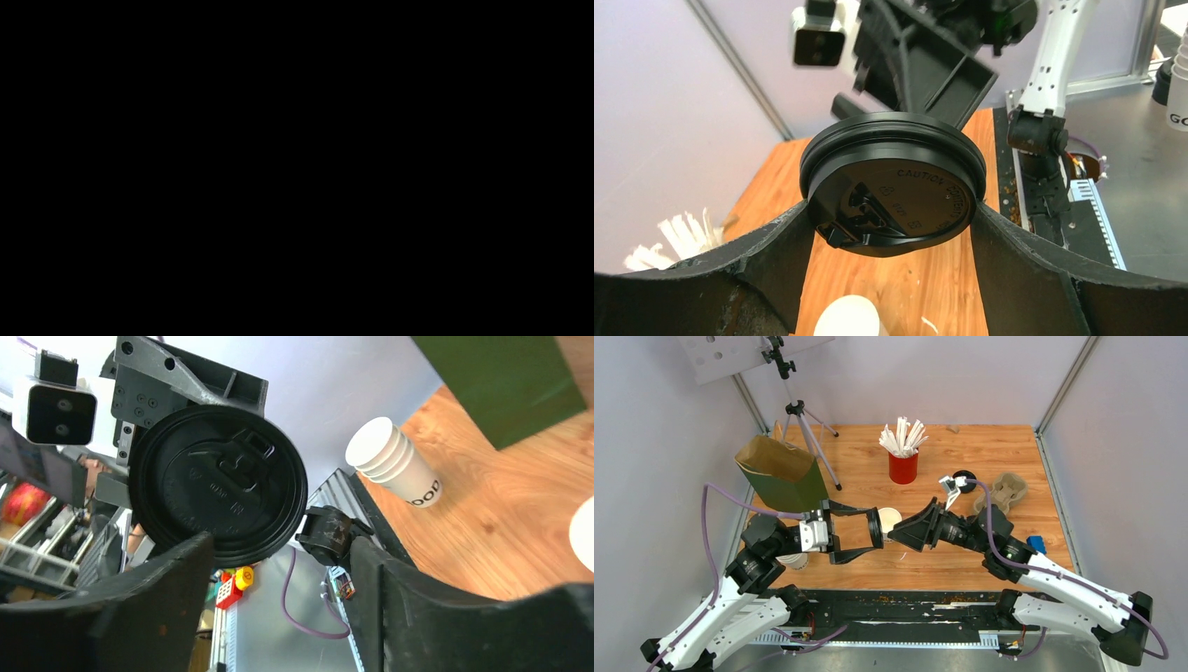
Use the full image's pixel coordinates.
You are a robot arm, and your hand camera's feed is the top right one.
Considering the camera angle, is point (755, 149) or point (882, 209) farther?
point (755, 149)

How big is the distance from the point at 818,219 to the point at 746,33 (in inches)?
34.91

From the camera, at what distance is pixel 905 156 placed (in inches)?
4.34

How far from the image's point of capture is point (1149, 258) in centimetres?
42.1

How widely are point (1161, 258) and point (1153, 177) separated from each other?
0.518 feet

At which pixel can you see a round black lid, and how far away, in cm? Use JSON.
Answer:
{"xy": [895, 185], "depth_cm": 12.1}

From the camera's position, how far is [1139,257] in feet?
1.398

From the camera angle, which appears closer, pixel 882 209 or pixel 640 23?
pixel 882 209

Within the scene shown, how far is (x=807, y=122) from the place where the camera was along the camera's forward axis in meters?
1.016

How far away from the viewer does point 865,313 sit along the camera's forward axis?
1.254 feet

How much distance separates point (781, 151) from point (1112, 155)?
88.0cm

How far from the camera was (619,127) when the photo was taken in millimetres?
615

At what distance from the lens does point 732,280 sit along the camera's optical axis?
66 mm

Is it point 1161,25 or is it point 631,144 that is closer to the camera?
point 631,144

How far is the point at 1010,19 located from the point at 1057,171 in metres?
0.365

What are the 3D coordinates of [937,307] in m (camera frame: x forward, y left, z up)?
(0.469, -0.064, -0.212)

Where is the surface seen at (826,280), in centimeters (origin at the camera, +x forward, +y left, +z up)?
(56.9, 13.2, -20.6)

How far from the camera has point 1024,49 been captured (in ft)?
2.398
